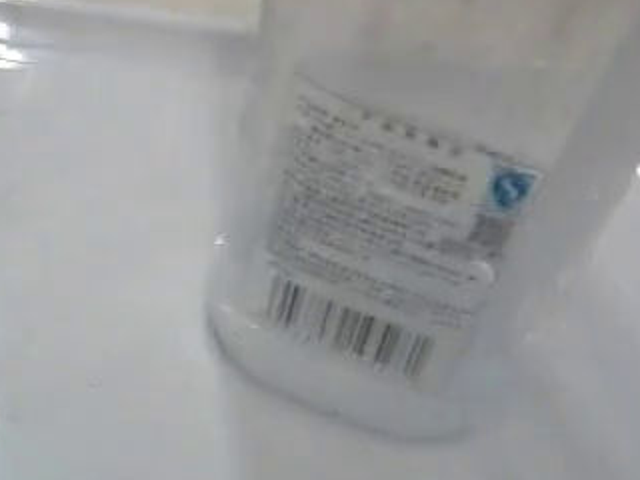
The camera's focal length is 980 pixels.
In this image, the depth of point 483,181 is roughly 13.1cm.
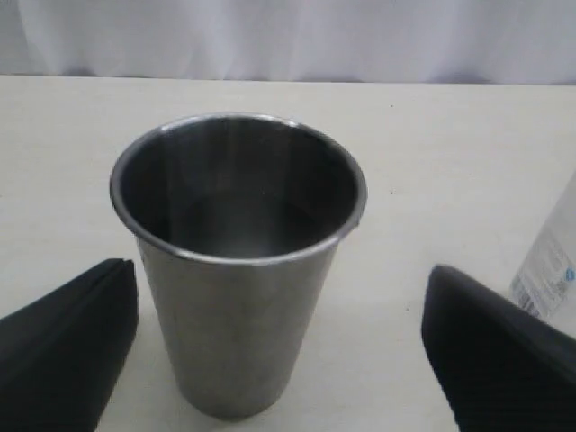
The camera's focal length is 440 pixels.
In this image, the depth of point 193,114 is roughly 44.1cm.
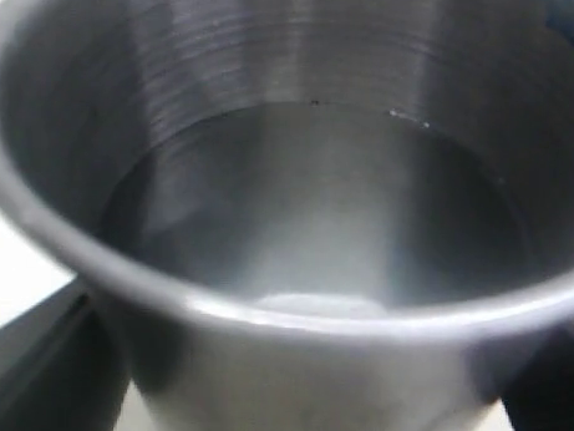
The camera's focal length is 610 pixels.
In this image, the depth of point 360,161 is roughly 14.0cm.
